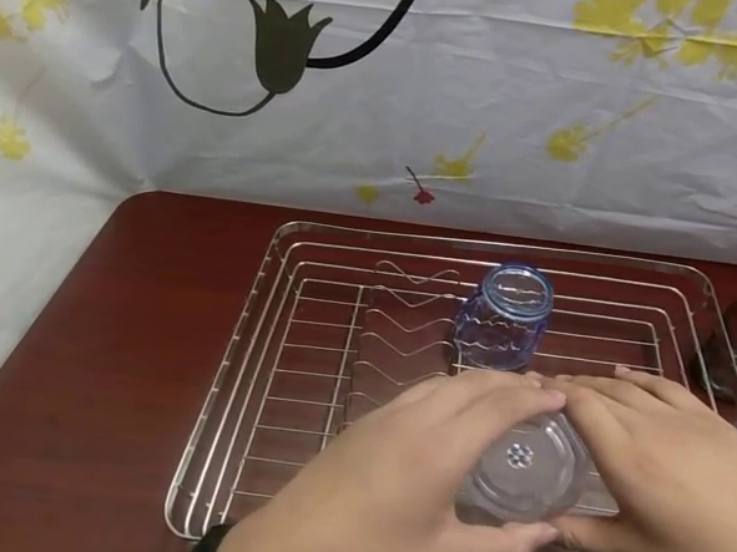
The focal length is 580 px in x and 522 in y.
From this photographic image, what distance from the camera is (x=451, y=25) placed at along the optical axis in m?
0.469

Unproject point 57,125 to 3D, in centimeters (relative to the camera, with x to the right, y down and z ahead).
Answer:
(-30.5, -16.6, 57.7)

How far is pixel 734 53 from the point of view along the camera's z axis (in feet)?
1.475

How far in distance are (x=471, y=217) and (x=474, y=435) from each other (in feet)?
1.418

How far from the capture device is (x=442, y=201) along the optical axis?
656 millimetres

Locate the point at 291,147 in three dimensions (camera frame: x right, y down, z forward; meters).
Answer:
(-0.083, -0.155, 0.628)

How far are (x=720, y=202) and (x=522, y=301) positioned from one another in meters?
0.257

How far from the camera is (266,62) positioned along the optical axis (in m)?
0.530

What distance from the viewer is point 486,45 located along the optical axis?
482 mm

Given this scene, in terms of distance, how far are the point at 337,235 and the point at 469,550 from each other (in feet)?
1.267

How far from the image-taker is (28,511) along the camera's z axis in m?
0.490

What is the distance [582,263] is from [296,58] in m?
0.355

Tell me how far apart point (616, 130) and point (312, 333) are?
0.370m

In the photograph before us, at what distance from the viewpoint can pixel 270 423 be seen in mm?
546

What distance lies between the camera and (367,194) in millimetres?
669

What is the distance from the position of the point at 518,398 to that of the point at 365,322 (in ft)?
1.082

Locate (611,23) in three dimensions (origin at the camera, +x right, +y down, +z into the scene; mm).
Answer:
(193, -223, 444)

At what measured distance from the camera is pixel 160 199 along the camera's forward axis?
784mm
